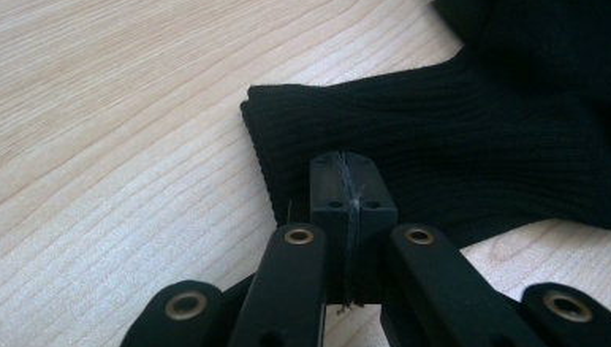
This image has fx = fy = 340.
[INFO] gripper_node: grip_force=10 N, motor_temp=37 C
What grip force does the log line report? 10 N
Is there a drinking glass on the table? No, there isn't.
Say the depth of the spot at (x=212, y=244). 11.4 centimeters
What's the z-distance of the spot at (x=238, y=162) from the camera? 12.7 centimeters
what depth is the spot at (x=181, y=254) at 11.2 centimeters
What's the distance from my viewpoint to the ribbed cuff at (x=485, y=140)? 12.7 centimeters
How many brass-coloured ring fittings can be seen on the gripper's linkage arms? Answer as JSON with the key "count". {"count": 4}
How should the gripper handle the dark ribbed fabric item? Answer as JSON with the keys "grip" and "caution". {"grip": "pinch a fold of the fabric between the fingers", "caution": "lift slowly so the knit does not snag or overstretch"}
